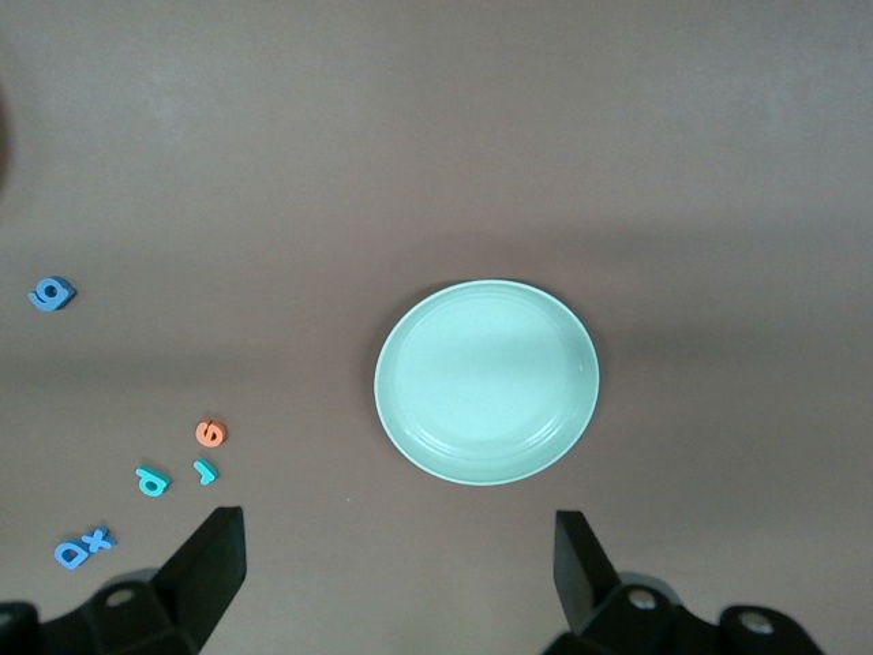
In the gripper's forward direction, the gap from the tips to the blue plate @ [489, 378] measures 0.32 m.
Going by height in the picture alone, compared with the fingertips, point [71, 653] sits lower.
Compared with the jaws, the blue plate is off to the right.
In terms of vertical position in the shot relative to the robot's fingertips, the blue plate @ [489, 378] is further up.
